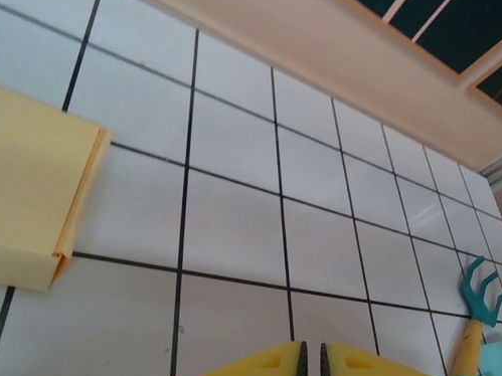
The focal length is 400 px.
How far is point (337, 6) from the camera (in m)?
0.489
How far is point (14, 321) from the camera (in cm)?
22.5
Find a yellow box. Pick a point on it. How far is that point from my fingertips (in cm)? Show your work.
Where the fingertips would meet: at (314, 360), depth ≈ 9.4 cm
Yellow box: at (45, 152), depth ≈ 23.8 cm
Forward = object depth - fingertip depth = 23.8 - 9.4 = 14.4 cm
Right of the fingertips ≈ -16.1 cm
Down from the fingertips ≈ -7.2 cm
Straight-line distance = sqrt(forward^2 + right^2 + down^2) = sqrt(14.4^2 + (-16.1)^2 + (-7.2)^2) = 22.8 cm
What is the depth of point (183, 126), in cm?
37.1
